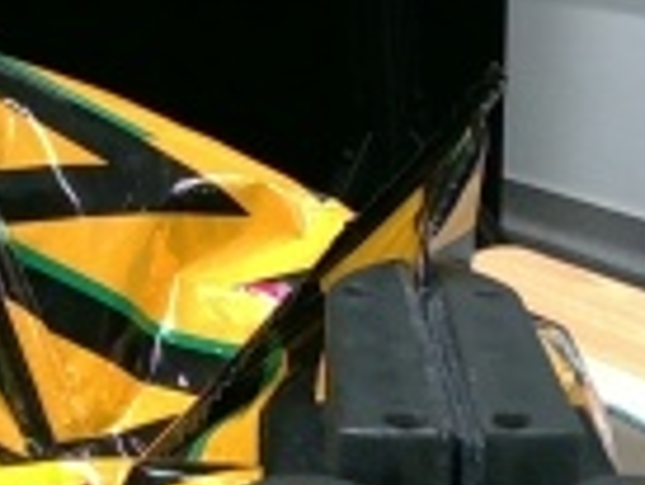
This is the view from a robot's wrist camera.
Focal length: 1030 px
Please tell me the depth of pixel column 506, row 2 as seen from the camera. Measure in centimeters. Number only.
141.7
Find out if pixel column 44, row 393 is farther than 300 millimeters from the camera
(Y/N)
N
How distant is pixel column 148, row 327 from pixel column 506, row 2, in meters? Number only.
1.329
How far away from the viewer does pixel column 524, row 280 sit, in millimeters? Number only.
593
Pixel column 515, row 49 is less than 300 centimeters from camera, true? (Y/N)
Y
